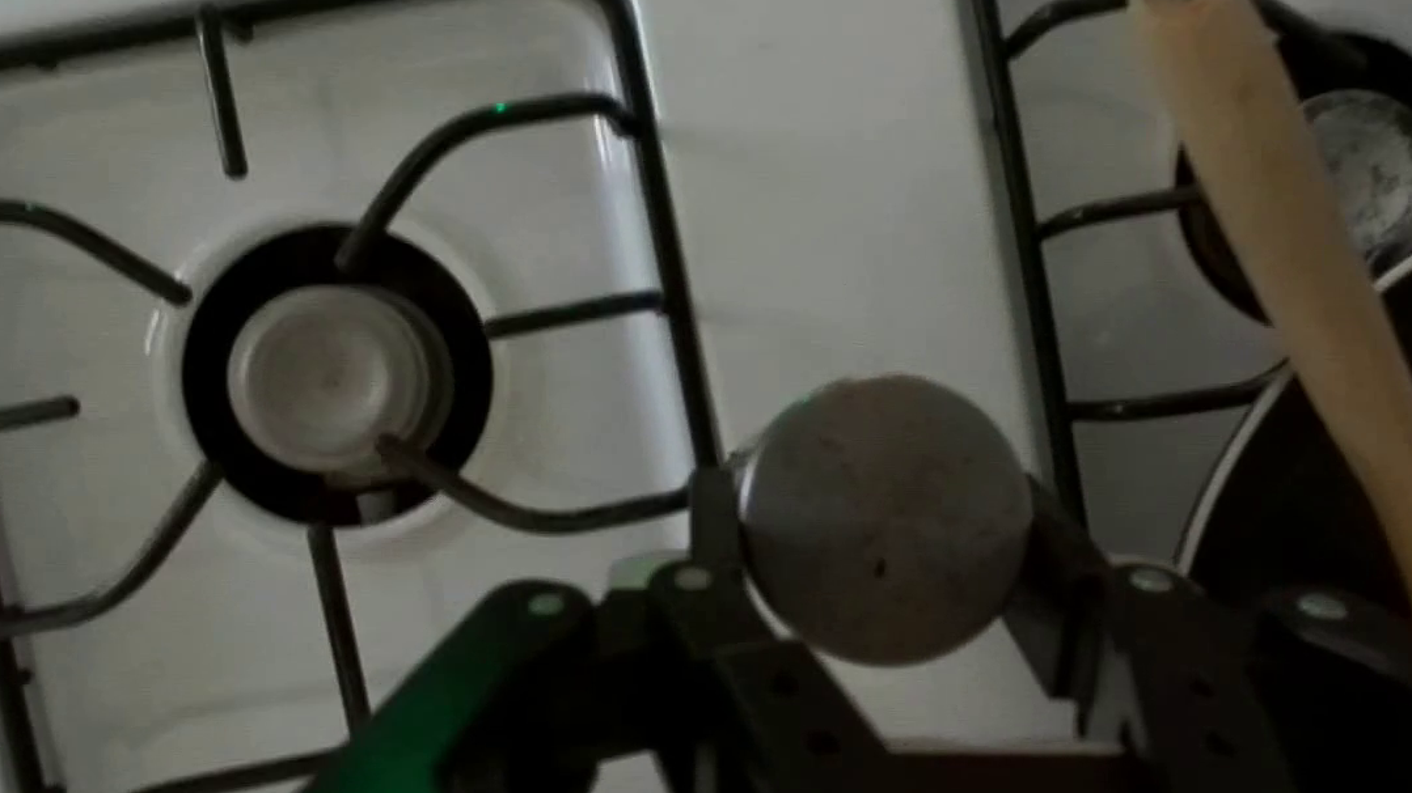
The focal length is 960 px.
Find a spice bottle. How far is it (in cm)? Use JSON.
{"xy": [886, 514], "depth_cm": 14.0}
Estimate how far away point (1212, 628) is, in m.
0.116
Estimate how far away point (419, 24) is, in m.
0.303
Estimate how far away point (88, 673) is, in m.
0.316
